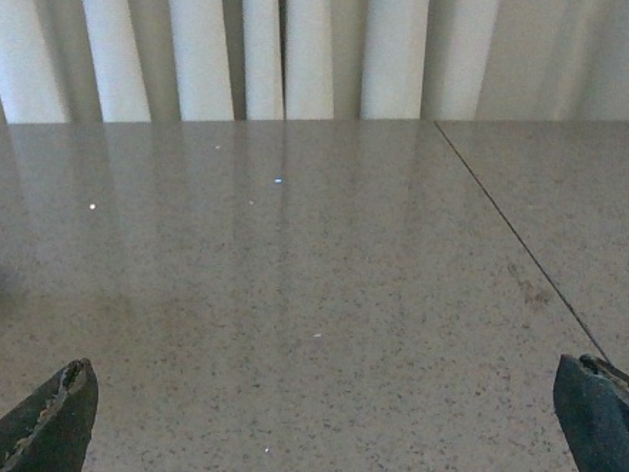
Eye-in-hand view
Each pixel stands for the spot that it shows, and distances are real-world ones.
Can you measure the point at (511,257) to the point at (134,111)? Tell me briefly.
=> Estimated: 19.1 inches.
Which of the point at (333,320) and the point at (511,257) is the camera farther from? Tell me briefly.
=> the point at (511,257)
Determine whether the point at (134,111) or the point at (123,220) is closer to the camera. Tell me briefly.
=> the point at (123,220)
